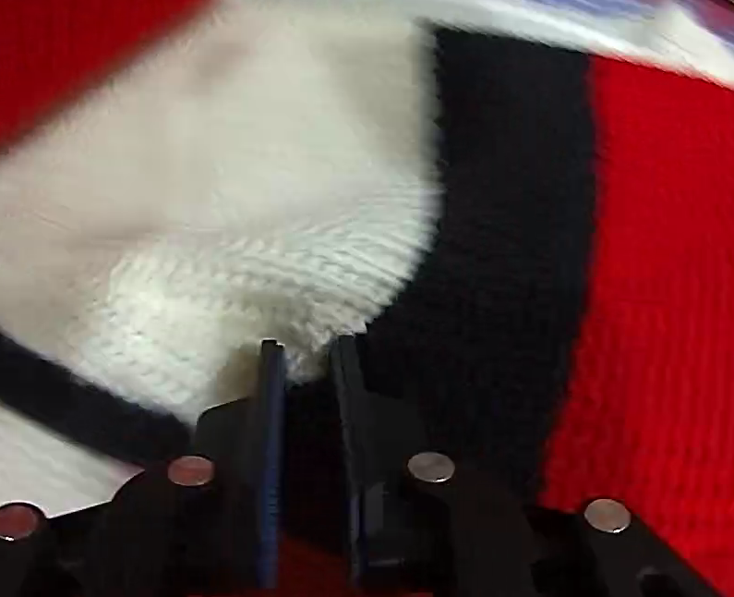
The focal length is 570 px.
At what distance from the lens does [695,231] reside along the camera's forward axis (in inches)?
5.20

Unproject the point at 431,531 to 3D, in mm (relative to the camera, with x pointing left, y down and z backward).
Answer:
(-10, 35, -81)

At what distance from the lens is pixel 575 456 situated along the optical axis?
112mm

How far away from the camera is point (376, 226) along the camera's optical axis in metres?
0.134

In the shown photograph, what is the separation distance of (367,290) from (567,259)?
0.157ft

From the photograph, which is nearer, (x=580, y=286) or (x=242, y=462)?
(x=242, y=462)

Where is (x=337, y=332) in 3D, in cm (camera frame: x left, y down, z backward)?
(0.6, 0.7, -12.3)

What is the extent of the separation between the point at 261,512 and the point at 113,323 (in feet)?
0.239

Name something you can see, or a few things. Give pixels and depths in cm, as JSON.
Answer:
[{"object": "sweater", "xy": [716, 291], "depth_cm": 12.5}]

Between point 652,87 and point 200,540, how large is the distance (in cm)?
16.9

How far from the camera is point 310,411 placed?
11.8cm

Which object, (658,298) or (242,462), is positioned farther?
(658,298)

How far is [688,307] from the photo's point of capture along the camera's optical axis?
12.4cm

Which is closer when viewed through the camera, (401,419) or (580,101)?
(401,419)

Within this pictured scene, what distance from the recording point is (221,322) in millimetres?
127

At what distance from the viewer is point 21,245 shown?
0.466 feet

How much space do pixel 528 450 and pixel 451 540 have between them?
0.045m

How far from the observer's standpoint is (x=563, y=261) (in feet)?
0.425
